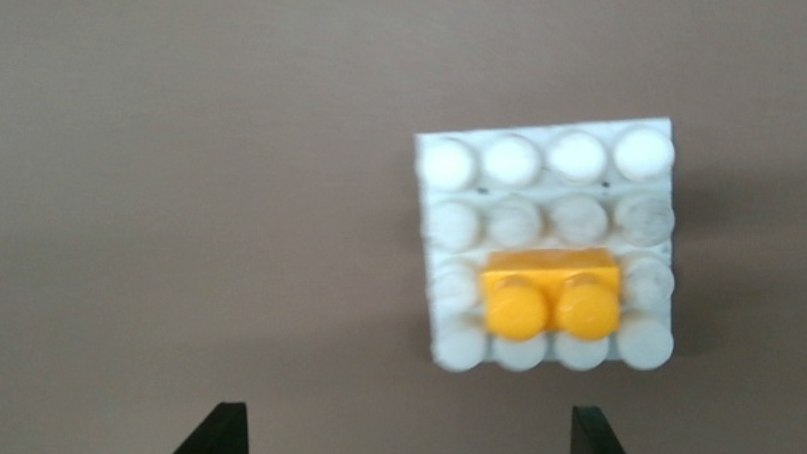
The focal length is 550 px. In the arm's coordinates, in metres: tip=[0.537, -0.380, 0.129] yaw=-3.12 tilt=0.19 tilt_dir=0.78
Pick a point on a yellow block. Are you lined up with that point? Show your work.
Yellow block: pixel (551, 297)
Going straight down, the gripper lands at: (460, 277)
Gap right in the image: about 0.046 m
Gap up in the image: about 0.001 m
Image right, in the arm's axes = (cos(yaw), sin(yaw)) = (cos(-3.12), sin(-3.12)) = (-1.000, -0.022)
Image up, in the arm's axes = (-sin(yaw), cos(yaw)) = (0.022, -1.000)
Move = gap right * image right + gap up * image up = 0.046 * (-1.000, -0.022) + 0.001 * (0.022, -1.000) = (-0.046, -0.002) m
Target = tip + move = (0.537, -0.380) + (-0.046, -0.002) = (0.491, -0.382) m
Length of the move = sqrt((-0.046)^2 + (-0.002)^2) = 0.046 m
Lined up (within 0.02 m)? 0.046 >= 0.02, so no
